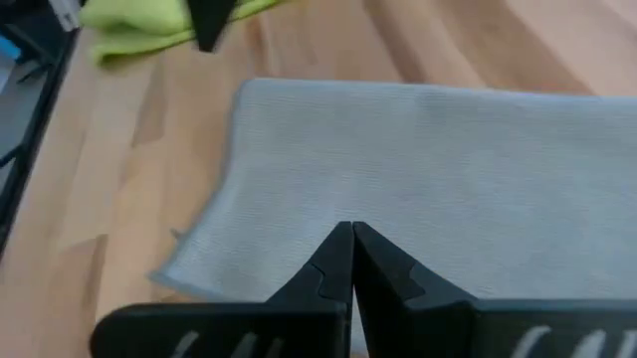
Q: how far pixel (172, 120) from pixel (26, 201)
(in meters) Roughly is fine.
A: Close to 0.14 meters.
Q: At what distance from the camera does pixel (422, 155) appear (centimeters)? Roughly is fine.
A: Somewhere near 18 centimeters.
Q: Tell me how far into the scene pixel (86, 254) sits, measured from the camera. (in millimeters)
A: About 213 millimeters.
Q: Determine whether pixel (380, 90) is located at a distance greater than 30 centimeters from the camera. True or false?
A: false
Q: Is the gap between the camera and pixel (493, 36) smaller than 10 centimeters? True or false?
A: false
